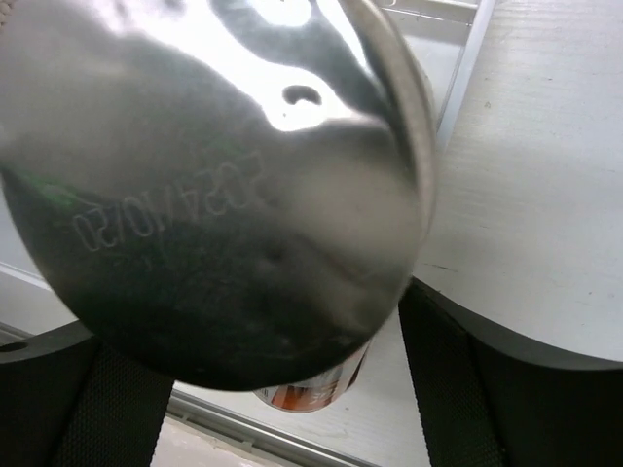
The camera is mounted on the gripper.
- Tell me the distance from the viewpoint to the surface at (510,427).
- 0.067 meters
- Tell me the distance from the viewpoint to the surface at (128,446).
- 0.098 meters
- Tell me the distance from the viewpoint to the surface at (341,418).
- 0.254 meters
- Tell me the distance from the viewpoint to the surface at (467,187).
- 0.180 meters
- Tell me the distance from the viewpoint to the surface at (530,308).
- 0.191 meters
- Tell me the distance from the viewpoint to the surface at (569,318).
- 0.186 meters
